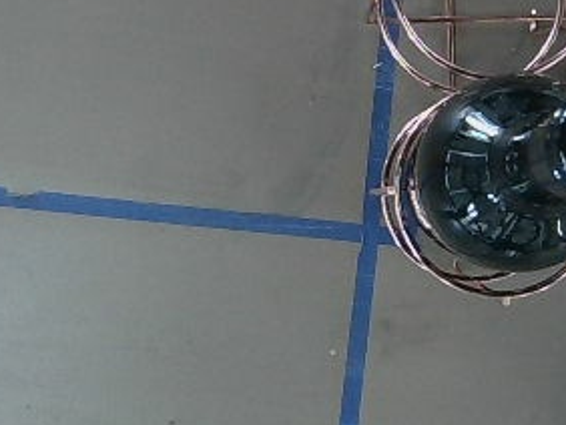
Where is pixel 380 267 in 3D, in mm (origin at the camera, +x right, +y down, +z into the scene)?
(51, 29, 482)

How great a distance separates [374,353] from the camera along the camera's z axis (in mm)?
484

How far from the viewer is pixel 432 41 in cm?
47.7

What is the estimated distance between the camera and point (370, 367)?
0.484 meters

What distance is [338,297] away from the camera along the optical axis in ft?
1.586

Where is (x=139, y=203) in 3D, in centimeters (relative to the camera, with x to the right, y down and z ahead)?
(-7.4, -0.5, 48.6)

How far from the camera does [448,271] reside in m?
0.459

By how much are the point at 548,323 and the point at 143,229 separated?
0.217m

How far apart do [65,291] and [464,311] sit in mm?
208

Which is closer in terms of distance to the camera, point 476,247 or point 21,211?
point 476,247

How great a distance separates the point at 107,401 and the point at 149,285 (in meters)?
0.065

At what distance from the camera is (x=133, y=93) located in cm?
48.3

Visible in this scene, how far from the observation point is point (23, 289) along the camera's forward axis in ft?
1.609

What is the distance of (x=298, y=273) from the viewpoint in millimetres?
484

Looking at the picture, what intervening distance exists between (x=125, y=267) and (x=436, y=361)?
0.169m

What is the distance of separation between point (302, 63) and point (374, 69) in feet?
0.123

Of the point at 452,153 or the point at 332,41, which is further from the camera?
the point at 332,41

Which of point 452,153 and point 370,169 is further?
point 370,169

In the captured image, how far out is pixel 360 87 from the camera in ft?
1.570

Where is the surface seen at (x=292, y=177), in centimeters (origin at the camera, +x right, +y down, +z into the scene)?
(0.5, -1.8, 48.2)

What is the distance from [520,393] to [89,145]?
0.260m
